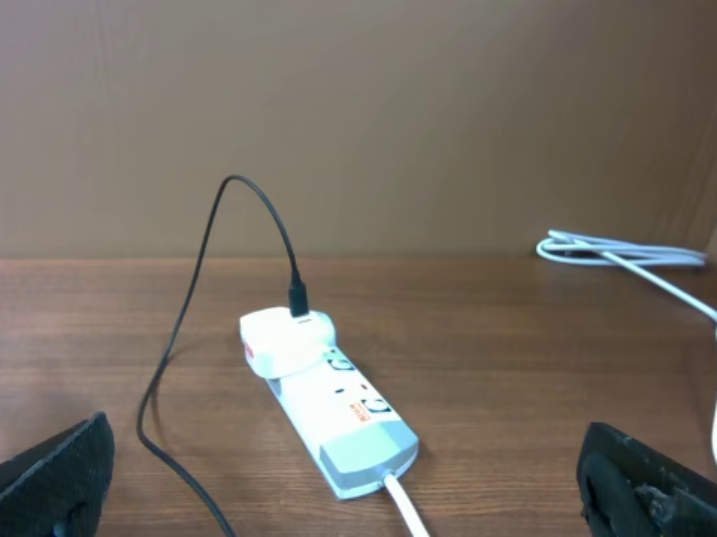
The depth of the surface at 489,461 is 0.34 m.
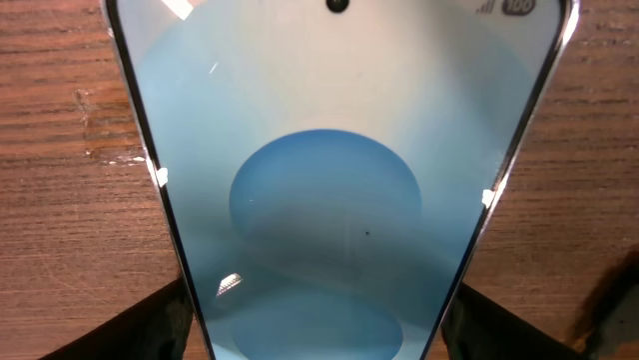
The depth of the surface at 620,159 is 0.07 m.
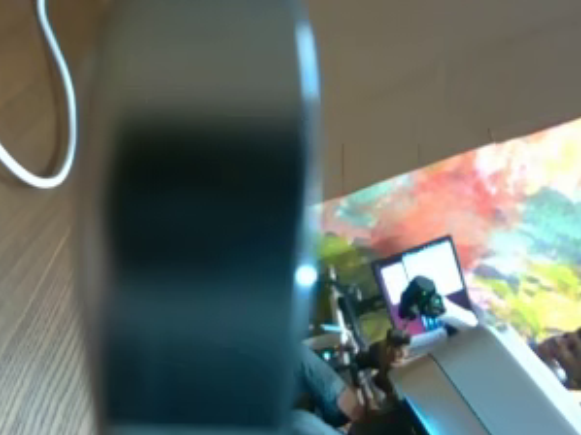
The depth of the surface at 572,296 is 2.58 m.
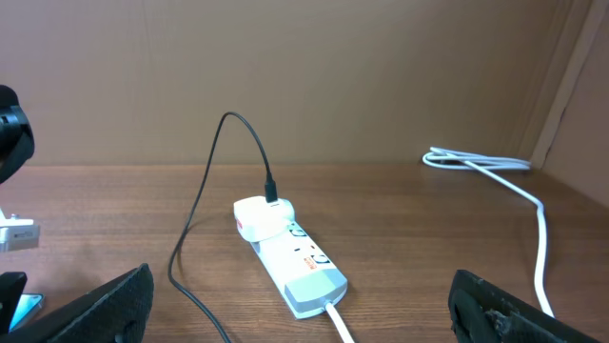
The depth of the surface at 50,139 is 0.61 m.
